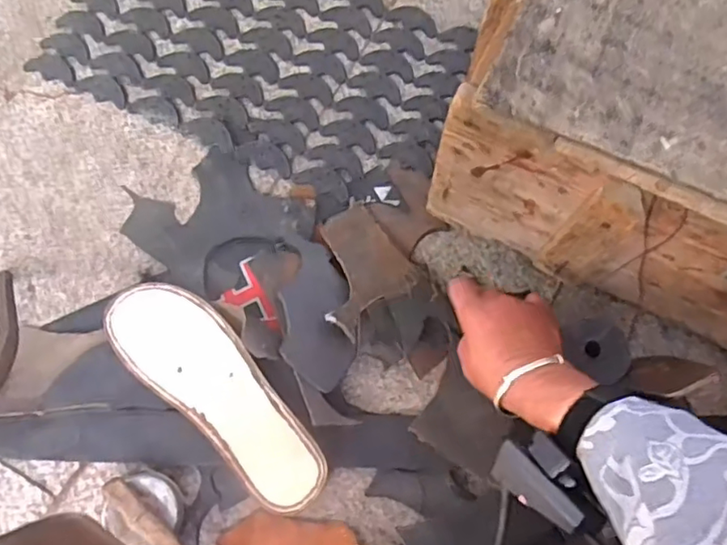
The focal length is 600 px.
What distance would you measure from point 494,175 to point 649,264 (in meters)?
0.15

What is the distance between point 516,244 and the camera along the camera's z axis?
55.3 cm

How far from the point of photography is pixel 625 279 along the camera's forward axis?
1.635ft

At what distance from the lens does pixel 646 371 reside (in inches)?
18.27

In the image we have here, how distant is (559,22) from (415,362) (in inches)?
11.56

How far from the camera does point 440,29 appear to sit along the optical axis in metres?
0.65

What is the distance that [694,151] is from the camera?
0.36m

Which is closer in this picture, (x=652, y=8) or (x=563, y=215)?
(x=652, y=8)

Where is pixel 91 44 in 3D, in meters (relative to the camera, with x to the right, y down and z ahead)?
(-0.287, -0.242, 0.639)

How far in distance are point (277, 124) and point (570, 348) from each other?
1.167ft

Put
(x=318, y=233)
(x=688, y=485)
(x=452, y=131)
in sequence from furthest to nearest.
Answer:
1. (x=318, y=233)
2. (x=452, y=131)
3. (x=688, y=485)

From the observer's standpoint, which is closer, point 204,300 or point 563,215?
point 563,215

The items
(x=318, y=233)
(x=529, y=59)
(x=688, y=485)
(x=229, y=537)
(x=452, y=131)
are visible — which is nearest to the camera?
(x=688, y=485)

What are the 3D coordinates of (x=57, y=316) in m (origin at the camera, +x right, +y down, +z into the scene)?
(-0.279, 0.040, 0.552)

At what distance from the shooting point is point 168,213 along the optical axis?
0.59 meters

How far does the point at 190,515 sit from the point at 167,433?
0.234 feet

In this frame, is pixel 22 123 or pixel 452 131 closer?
pixel 452 131

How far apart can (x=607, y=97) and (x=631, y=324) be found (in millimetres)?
264

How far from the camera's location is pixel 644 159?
367mm

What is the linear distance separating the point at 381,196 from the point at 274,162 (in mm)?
113

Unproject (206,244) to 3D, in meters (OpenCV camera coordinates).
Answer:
(-0.150, -0.027, 0.575)

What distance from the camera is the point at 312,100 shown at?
0.62 meters

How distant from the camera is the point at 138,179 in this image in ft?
1.97
